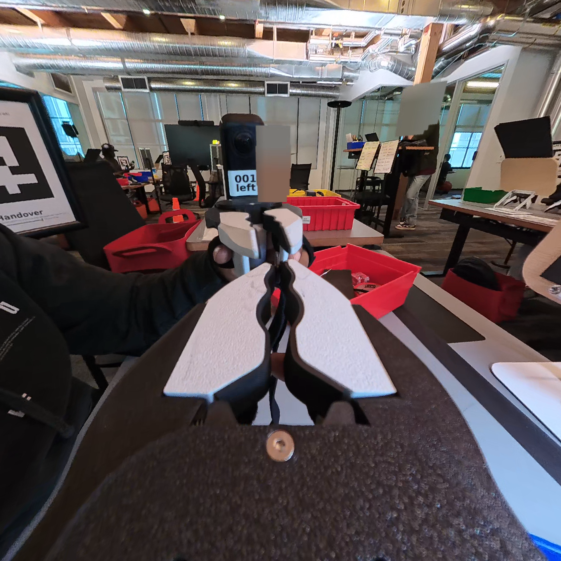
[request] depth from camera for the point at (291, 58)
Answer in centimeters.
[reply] 466
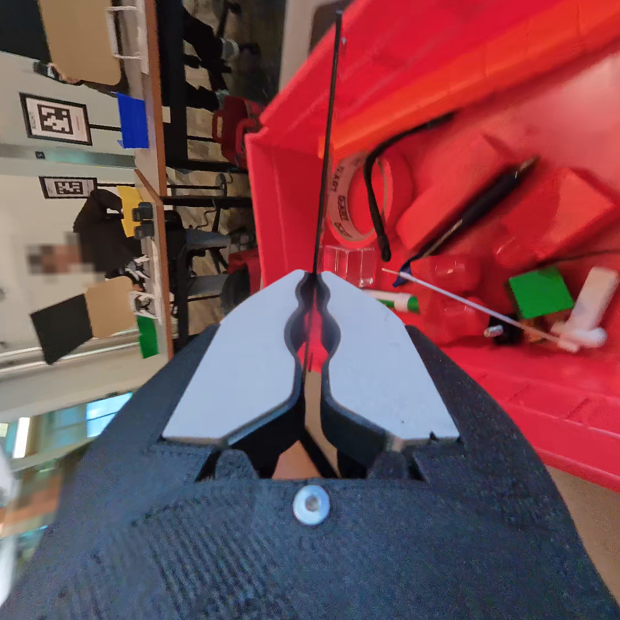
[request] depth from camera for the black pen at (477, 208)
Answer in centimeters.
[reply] 21
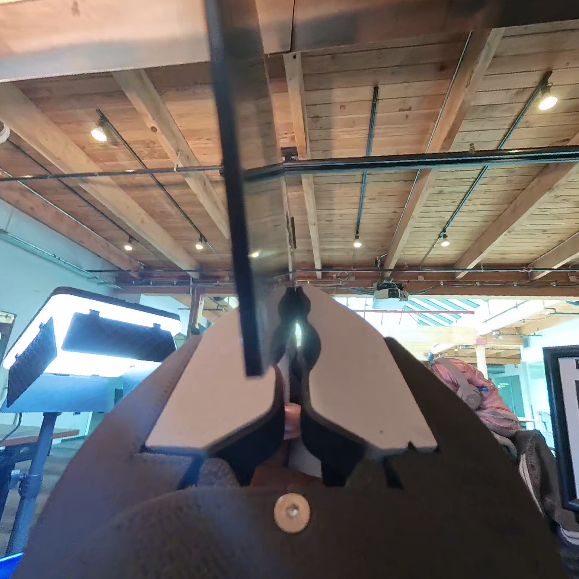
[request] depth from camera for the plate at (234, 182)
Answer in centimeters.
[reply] 6
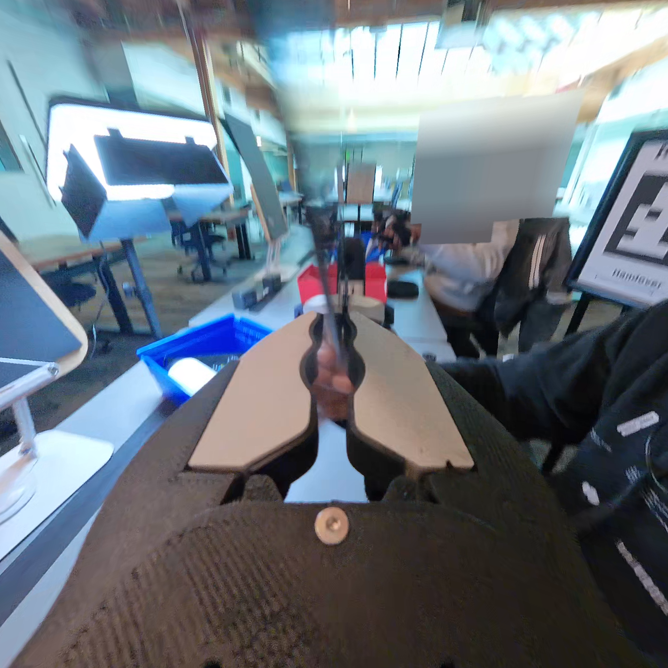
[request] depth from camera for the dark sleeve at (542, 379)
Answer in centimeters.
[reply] 39
